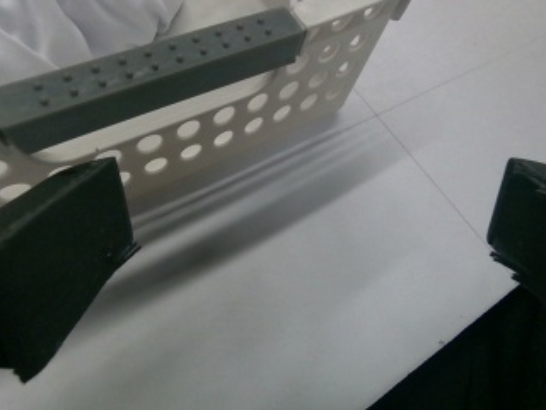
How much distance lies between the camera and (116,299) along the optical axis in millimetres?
144

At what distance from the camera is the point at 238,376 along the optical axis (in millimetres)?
136

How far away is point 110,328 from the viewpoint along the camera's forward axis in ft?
0.46

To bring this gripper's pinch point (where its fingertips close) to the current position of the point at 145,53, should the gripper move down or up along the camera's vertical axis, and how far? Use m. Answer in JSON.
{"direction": "up", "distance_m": 0.031}

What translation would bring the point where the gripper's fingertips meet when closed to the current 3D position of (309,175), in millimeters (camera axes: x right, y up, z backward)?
(11, 10, -71)

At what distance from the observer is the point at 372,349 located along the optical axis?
5.75 inches

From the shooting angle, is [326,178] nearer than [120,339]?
No

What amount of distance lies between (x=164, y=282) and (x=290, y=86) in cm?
9.3

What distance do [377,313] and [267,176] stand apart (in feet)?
0.26

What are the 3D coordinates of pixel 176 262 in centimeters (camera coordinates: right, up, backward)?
(-3.9, -2.3, -15.3)

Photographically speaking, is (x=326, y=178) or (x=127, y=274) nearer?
(x=127, y=274)

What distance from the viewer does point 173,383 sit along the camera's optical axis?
5.25 inches

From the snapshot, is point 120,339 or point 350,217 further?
point 350,217

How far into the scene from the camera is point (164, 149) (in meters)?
0.14

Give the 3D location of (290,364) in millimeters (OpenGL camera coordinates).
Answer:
(7, -61, -140)

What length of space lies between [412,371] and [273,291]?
0.06 meters

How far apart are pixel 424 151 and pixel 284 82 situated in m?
0.09

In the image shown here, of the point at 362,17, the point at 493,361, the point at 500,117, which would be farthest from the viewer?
the point at 500,117

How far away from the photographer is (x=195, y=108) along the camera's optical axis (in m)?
0.13

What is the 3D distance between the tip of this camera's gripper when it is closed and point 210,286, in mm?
65

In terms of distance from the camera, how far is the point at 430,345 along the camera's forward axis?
14.9 cm

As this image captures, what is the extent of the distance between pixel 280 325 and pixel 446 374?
0.07 m

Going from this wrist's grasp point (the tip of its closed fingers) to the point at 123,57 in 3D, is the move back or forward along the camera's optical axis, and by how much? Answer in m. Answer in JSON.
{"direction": "back", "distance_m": 0.021}

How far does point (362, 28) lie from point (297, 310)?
0.365ft

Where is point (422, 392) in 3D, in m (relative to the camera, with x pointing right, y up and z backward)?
(0.058, -0.072, -0.141)

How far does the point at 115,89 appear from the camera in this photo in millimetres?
85

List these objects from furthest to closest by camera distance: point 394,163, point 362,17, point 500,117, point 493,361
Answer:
1. point 500,117
2. point 394,163
3. point 493,361
4. point 362,17
